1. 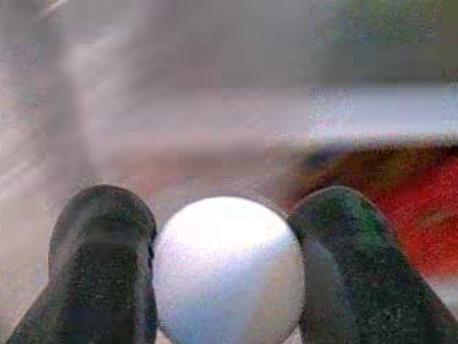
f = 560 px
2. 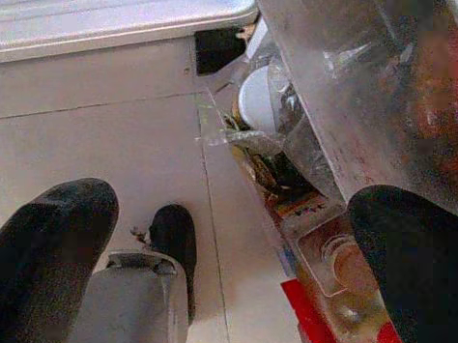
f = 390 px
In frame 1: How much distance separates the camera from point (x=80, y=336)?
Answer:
6.1 centimetres.
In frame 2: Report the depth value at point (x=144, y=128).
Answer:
Estimated at 63.2 centimetres.
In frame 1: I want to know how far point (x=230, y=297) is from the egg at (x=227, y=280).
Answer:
Roughly 0.3 centimetres.
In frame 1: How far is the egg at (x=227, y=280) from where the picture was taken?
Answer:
Its depth is about 8.7 centimetres.
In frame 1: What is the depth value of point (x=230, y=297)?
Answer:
About 8.6 centimetres from the camera.
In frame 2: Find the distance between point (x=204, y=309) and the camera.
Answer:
It's roughly 66.4 centimetres from the lens.
